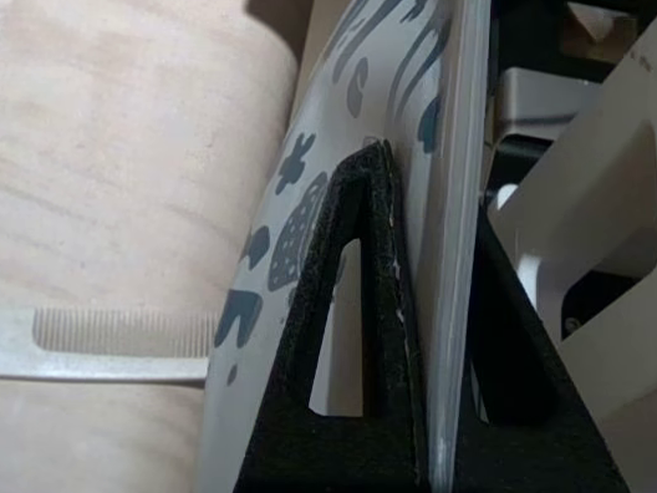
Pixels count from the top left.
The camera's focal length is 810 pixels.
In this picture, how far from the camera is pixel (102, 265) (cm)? It's 30.8cm away.
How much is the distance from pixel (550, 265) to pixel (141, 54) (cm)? 22.8cm or so.
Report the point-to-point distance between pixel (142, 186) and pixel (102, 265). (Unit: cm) Looks like 3.8cm.
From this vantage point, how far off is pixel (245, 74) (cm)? Maybe 36.1cm.
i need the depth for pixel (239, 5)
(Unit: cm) It's roughly 37.4cm from the lens.
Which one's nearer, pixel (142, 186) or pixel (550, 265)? Closer: pixel (142, 186)
